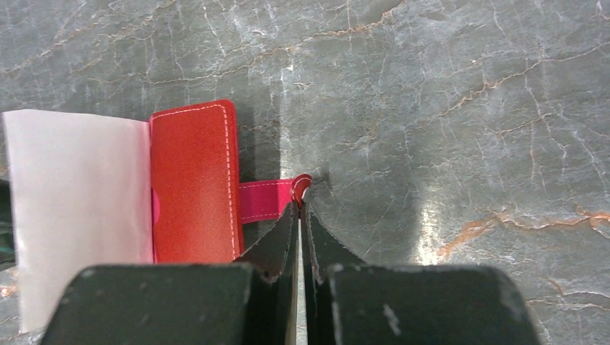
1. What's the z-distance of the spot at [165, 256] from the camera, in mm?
approximately 164 millimeters
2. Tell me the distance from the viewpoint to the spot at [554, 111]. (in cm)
approximately 13.8 centimeters
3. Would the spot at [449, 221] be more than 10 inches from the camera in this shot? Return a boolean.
false
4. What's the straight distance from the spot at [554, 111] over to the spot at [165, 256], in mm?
approximately 201 millimeters
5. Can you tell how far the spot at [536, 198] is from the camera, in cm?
approximately 13.9 centimeters
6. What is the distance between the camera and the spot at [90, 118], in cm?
approximately 14.8 centimeters
